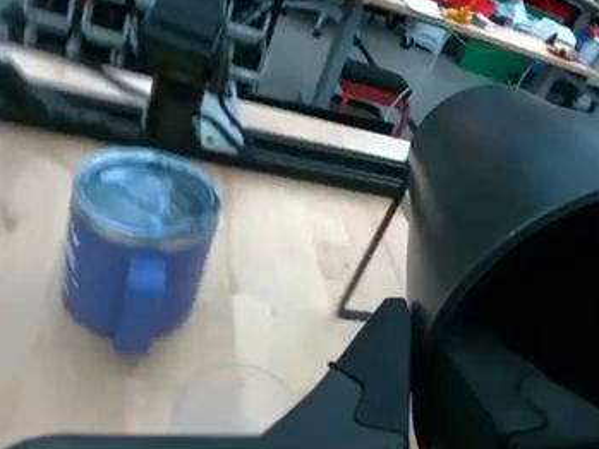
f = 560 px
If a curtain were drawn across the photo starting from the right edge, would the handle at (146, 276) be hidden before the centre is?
no
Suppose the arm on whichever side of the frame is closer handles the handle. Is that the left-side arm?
yes
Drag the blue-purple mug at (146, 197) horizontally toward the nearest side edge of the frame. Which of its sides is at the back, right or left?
right
